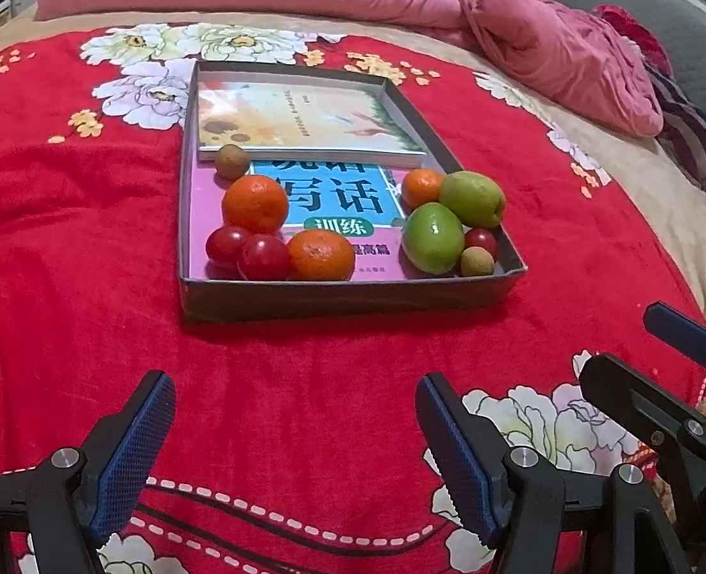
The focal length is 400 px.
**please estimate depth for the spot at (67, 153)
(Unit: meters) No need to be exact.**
0.24

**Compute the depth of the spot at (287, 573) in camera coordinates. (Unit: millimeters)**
146

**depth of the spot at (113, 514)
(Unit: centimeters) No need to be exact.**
6

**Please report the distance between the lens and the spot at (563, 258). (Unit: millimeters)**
329

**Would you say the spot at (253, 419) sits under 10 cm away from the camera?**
no

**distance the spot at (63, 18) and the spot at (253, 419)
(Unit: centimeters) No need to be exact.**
80

